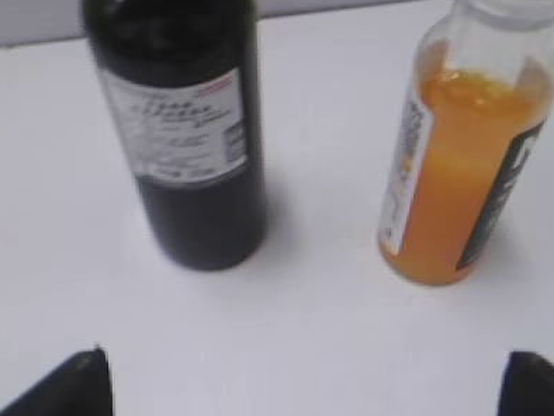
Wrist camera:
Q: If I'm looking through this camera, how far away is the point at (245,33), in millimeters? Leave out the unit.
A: 236
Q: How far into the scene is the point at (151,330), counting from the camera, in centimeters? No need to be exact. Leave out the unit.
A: 32
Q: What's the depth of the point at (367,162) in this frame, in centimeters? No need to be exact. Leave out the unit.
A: 38
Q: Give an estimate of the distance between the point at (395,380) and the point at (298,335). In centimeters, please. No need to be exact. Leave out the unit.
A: 5
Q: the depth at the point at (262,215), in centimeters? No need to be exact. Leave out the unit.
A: 34
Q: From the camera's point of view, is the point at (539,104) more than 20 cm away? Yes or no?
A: Yes
